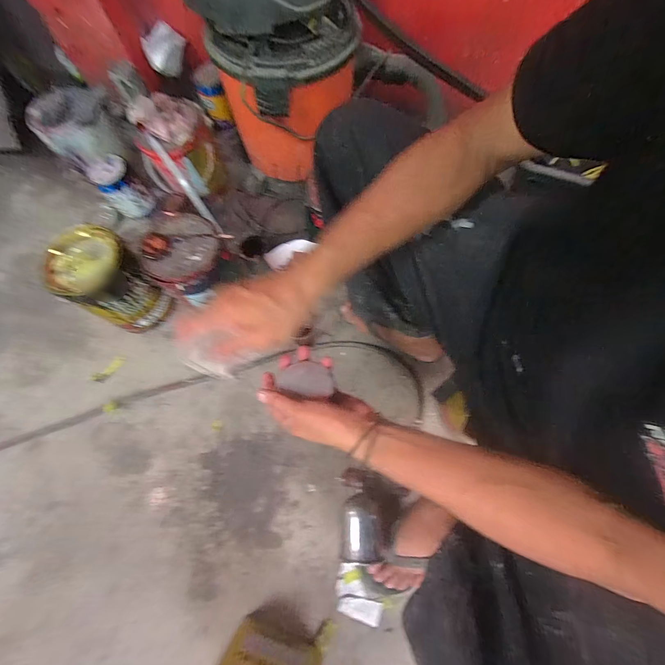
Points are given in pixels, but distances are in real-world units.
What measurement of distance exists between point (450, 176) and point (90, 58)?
4.223ft

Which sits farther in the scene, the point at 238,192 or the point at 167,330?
the point at 238,192

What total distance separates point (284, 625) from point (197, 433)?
39.9 centimetres

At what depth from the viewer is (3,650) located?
586 mm

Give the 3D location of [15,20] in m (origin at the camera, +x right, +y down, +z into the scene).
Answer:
(-1.002, -0.988, 0.992)

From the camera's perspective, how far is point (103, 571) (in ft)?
2.008

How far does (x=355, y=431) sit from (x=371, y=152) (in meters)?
0.328

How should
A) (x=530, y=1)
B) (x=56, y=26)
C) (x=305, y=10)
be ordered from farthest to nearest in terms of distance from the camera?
(x=56, y=26)
(x=530, y=1)
(x=305, y=10)

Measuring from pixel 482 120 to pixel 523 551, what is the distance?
38.9 cm

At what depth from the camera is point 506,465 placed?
0.307 m

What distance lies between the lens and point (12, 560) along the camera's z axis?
0.634 metres

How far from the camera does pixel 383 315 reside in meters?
0.646

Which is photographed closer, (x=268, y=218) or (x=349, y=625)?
(x=349, y=625)

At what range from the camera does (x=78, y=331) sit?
31.69 inches

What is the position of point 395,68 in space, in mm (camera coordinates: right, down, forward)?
(145, -602, 715)

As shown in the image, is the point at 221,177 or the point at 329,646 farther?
the point at 221,177

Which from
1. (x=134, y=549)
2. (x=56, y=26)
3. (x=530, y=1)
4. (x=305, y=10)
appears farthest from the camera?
(x=56, y=26)

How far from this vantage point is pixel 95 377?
0.756m

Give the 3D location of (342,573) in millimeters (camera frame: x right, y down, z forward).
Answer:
(19, 469, 610)

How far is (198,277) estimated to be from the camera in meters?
0.618

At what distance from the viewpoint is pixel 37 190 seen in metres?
1.002

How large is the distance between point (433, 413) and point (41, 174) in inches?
55.59

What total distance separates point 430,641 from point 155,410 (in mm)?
668
